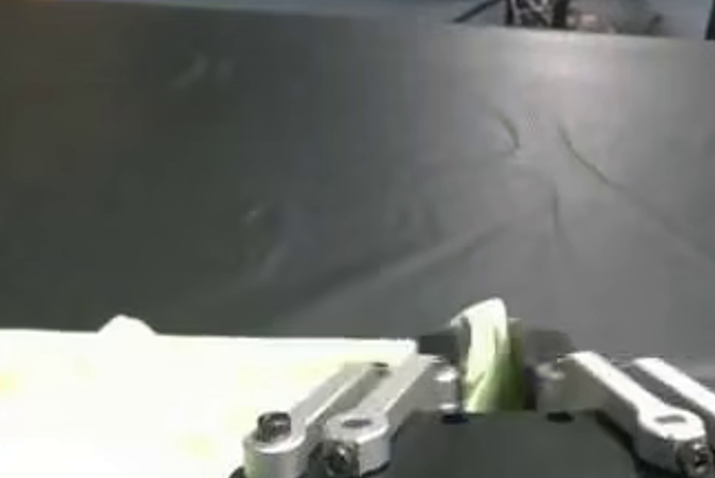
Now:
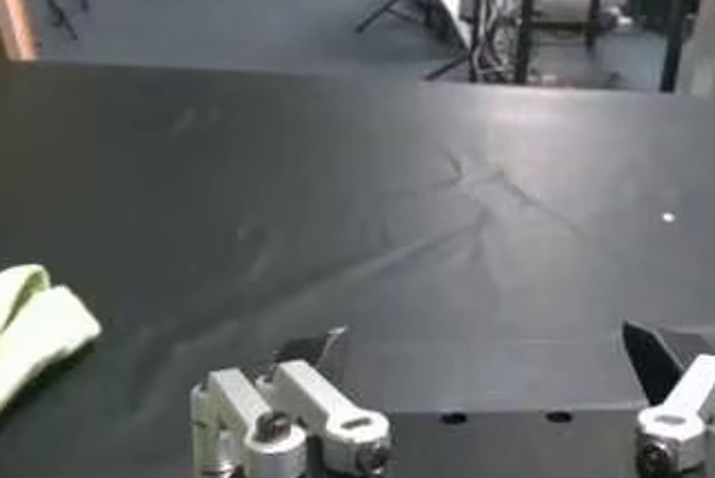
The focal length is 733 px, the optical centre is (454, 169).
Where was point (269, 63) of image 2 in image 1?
[298, 0]
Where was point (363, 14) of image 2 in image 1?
out of view
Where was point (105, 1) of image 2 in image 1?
out of view
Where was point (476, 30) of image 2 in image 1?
out of view
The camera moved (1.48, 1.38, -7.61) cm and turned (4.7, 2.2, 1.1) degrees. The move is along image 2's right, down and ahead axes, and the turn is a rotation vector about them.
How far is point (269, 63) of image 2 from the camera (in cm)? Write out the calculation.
In image 1: (298, 0)
Lens distortion: small
Without the rotation = (298, 0) rotated by (-4.7, -2.2, -1.1) degrees = (268, 64)
Disparity in x = 268 - 269 = -1 px, too small to triangulate
Estimated depth ≈ 299.1 cm
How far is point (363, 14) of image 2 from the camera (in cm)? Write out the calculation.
In image 1: out of view, so can't triangulate
Estimated depth ≈ 370.7 cm
